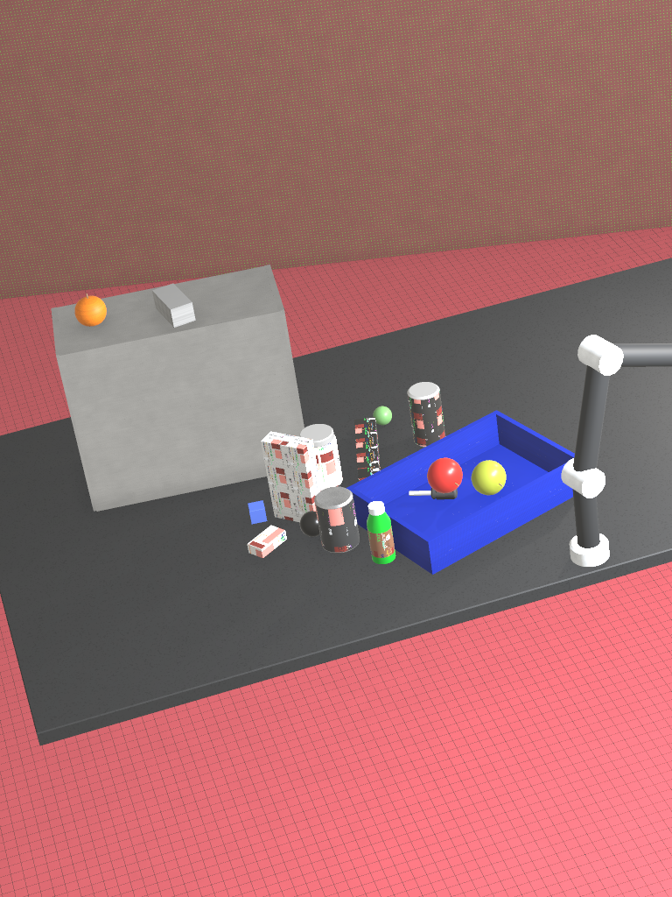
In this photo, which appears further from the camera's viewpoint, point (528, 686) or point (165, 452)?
point (528, 686)

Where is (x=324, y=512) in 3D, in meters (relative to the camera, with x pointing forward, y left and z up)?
(3.845, 0.022, -0.120)

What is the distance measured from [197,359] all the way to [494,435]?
24.61 inches

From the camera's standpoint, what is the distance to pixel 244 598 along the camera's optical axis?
3.81 metres

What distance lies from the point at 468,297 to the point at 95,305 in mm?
2584

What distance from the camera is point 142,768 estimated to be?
185.54 inches

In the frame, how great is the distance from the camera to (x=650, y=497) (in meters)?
3.91

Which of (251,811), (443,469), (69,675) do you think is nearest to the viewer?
(69,675)

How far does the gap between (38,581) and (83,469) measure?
1.278ft

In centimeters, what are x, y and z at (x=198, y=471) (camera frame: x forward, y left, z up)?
(412.6, 28.0, -4.7)

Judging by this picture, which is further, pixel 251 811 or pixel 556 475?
pixel 251 811

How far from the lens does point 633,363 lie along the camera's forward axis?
3.60m

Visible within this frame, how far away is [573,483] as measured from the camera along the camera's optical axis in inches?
144.25

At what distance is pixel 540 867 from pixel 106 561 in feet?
3.73

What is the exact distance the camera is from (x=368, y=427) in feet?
13.74

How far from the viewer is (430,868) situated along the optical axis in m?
4.31

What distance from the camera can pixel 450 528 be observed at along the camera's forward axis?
12.410 ft
